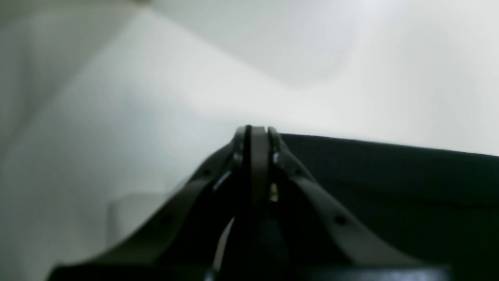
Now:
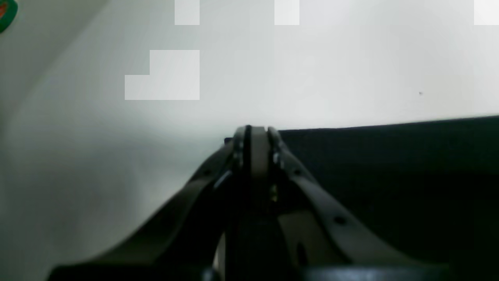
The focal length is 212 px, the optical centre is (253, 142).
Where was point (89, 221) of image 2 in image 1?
out of view
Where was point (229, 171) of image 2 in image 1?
on the gripper
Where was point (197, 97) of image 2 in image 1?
hidden
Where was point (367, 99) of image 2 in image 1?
out of view
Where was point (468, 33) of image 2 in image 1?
out of view
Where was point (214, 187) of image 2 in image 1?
on the gripper
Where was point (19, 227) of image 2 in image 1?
out of view
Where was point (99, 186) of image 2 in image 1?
out of view
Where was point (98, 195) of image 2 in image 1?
out of view
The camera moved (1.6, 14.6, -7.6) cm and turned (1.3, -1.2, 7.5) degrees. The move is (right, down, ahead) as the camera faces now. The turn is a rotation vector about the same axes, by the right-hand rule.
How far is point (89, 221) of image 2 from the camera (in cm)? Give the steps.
Same point in image 1: out of view, so can't triangulate
Depth ≈ 22.9 cm
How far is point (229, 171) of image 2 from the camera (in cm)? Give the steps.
Same point in image 1: it moves with the camera, so can't triangulate
Depth ≈ 8.8 cm
